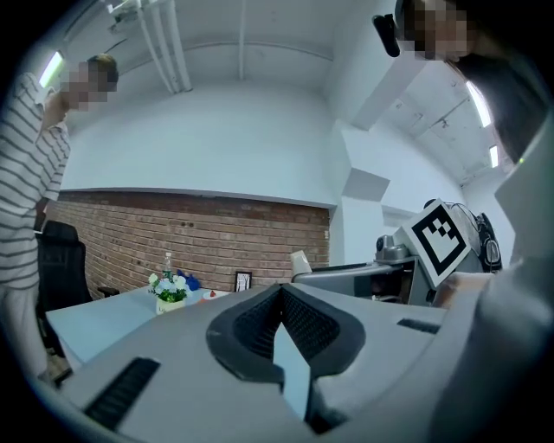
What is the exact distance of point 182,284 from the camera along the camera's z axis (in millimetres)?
395

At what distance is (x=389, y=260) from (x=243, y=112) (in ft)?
4.800

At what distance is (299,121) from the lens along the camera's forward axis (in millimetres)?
1077

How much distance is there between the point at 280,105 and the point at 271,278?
5.301 ft

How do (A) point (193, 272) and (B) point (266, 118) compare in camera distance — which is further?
(B) point (266, 118)

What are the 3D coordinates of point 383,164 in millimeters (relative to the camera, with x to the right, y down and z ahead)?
(869, -461, 852)

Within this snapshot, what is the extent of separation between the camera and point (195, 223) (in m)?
0.867

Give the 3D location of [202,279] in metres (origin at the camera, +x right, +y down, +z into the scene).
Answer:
(-0.521, 0.412, 0.795)

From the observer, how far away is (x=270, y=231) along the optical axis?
94.7 centimetres

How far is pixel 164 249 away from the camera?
0.783 m

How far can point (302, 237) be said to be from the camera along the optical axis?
97.6 centimetres

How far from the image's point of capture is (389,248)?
12.2cm

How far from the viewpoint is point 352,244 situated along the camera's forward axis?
81.2cm

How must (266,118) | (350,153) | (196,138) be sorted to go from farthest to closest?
(266,118) > (196,138) > (350,153)

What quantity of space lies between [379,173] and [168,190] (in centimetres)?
157.4

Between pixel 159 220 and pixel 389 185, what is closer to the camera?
pixel 159 220

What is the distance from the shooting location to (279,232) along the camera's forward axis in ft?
3.137

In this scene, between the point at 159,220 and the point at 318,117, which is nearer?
the point at 159,220

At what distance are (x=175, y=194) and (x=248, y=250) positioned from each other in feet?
2.455

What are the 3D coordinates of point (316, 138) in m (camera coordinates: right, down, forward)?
(0.353, -0.763, 1.059)

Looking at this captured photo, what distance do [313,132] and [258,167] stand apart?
674 mm

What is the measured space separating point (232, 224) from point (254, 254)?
0.875ft

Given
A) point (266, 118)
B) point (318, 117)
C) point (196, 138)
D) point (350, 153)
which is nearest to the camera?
point (350, 153)
